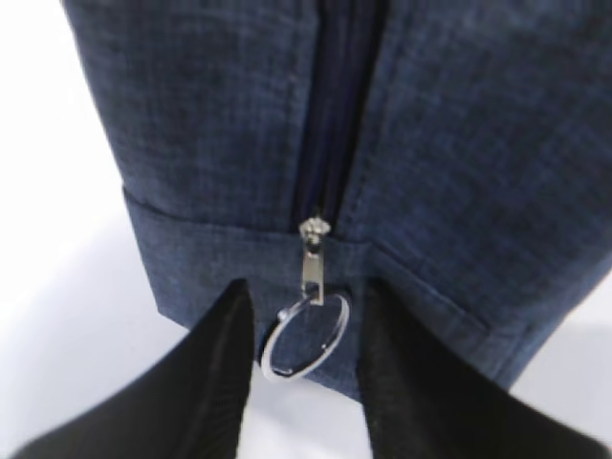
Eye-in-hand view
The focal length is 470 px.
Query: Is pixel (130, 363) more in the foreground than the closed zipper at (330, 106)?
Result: no
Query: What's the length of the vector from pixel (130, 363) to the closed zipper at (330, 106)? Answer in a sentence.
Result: In the real scene, pixel (130, 363) and the closed zipper at (330, 106) are separated by 0.161 meters, point to point.
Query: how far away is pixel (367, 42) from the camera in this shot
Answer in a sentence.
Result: In this image, the depth of pixel (367, 42) is roughly 0.073 meters.
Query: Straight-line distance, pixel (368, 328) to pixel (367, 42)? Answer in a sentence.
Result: The estimated distance from pixel (367, 42) to pixel (368, 328) is 0.061 meters.
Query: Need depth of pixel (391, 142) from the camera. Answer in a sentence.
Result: The camera sees pixel (391, 142) at a depth of 0.083 meters.
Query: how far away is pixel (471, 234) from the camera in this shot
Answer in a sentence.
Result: Looking through the camera, pixel (471, 234) is about 0.087 meters away.
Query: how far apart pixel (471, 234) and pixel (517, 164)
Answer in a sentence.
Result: A string stretched from pixel (471, 234) to pixel (517, 164) would measure 0.018 meters.
